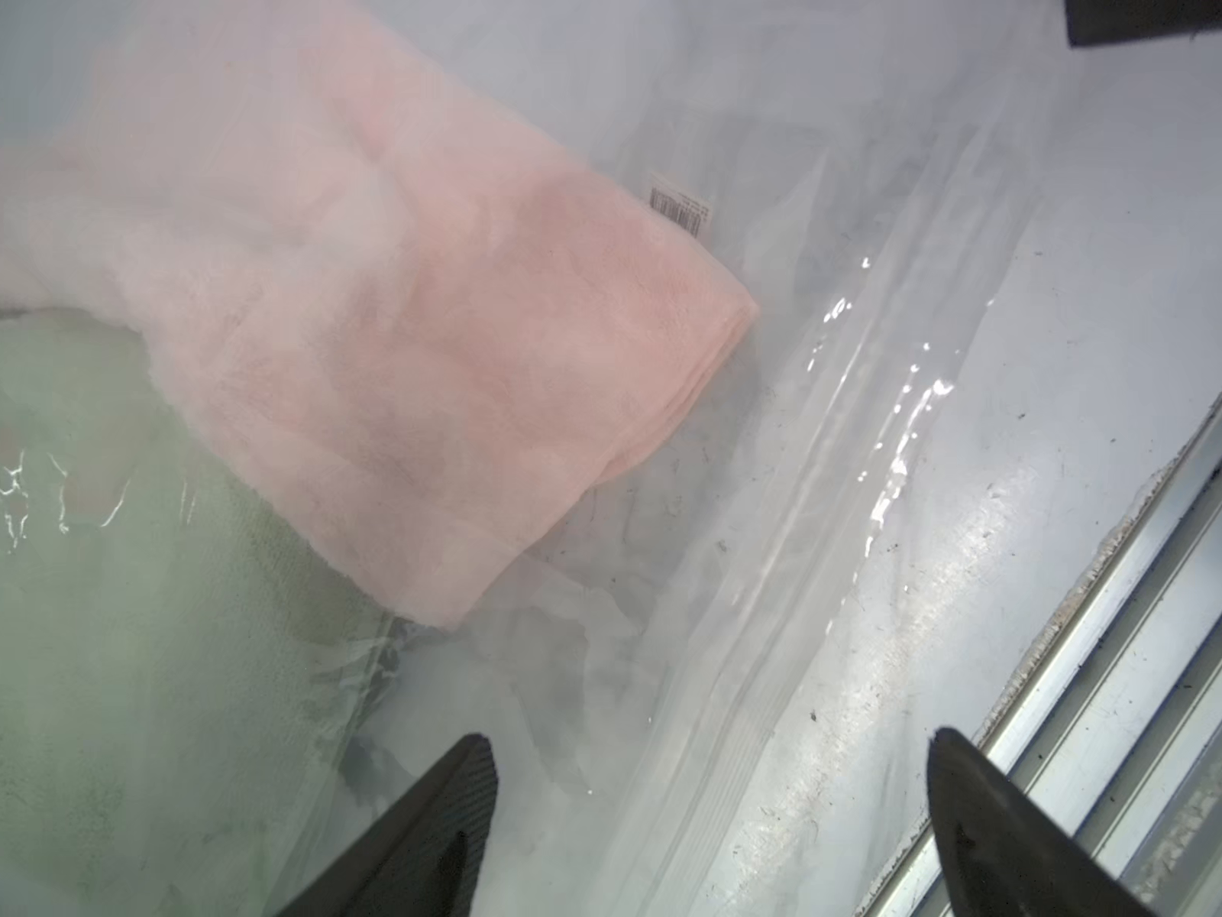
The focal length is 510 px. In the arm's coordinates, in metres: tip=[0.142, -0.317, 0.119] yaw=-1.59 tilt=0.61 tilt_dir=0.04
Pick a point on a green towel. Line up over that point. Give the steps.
Green towel: at (152, 644)
Where the gripper would land: (695, 637)
Error right in the image ≈ -0.214 m
Error up in the image ≈ -0.002 m
Image right, in the arm's axes = (cos(yaw), sin(yaw)) = (cos(-1.59), sin(-1.59)) = (-0.019, -1.000)
Image up, in the arm's axes = (-sin(yaw), cos(yaw)) = (1.000, -0.019)
Move = error right · image right + error up · image up = -0.214 · (-0.019, -1.000) + (-0.002) · (1.000, -0.019) = (0.002, 0.214) m
New position = tip + move = (0.142, -0.317) + (0.002, 0.214) = (0.144, -0.103) m
Distance to move = √(0.002² + 0.214²) = 0.214 m
Lined up already (within 0.02 m)? 0.214 ≥ 0.02, so no
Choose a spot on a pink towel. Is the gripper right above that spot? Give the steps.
Pink towel: at (228, 215)
Where the gripper would land: (695, 637)
Error right in the image ≈ -0.185 m
Error up in the image ≈ 0.156 m
Image right, in the arm's axes = (cos(yaw), sin(yaw)) = (cos(-1.59), sin(-1.59)) = (-0.019, -1.000)
Image up, in the arm's axes = (-sin(yaw), cos(yaw)) = (1.000, -0.019)
Move = error right · image right + error up · image up = -0.185 · (-0.019, -1.000) + 0.156 · (1.000, -0.019) = (0.160, 0.182) m
New position = tip + move = (0.142, -0.317) + (0.160, 0.182) = (0.302, -0.135) m
Distance to move = √(0.160² + 0.182²) = 0.242 m
Lined up (within 0.02 m)? 0.242 ≥ 0.02, so no
